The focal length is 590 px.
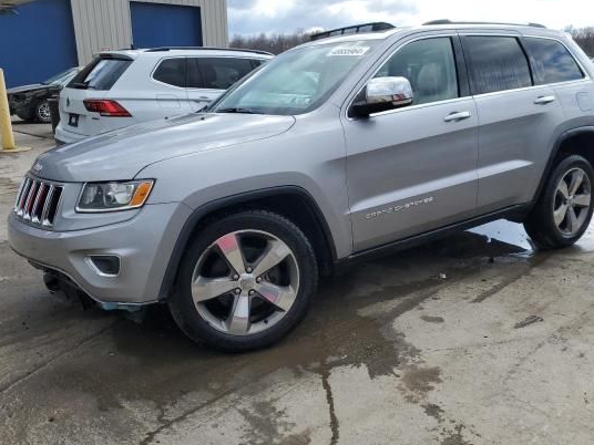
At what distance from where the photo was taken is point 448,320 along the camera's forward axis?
371 cm

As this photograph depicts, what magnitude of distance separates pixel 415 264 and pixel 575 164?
5.18 ft

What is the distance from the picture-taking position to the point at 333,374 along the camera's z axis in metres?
3.12

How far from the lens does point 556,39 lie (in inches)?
192

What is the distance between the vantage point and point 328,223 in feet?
11.3

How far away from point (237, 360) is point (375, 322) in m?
0.94

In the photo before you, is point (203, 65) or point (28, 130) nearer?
point (203, 65)

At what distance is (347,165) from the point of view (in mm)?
3463

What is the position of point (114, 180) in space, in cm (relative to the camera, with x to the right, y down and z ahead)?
(-90, -21, 294)

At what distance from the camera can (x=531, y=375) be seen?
302 cm

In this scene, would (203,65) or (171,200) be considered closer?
(171,200)

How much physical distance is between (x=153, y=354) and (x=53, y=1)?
22499 mm

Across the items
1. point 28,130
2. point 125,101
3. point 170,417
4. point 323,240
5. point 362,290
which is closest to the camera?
point 170,417

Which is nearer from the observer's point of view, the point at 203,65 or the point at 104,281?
the point at 104,281

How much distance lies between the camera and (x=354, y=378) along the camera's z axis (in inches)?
121

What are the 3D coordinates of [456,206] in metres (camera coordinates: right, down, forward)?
(1.11, -0.11, 4.05)

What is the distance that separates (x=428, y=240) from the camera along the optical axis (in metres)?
4.07

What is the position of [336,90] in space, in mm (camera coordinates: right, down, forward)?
(242, -812, 3580)

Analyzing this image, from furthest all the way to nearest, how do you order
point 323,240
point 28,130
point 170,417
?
point 28,130
point 323,240
point 170,417

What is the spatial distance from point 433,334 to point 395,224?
2.39ft

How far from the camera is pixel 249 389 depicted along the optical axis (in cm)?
301

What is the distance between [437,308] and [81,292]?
2.22m

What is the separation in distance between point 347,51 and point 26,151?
9178mm
